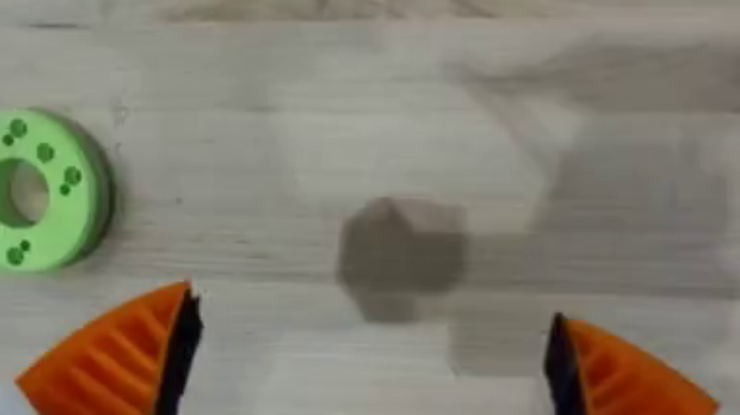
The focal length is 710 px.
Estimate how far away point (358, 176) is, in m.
0.375
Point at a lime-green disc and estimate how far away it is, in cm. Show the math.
Pixel: (18, 138)
Edge pixels: (28, 110), (28, 271)
Span in pixels = 271 - 110 = 161 px
Physical span ≈ 8.7 cm
Distance = focal length * physical span / span in pixels = 710 * 8.7 / 161 = 38.4 cm
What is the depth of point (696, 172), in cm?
35.2
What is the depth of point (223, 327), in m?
0.401
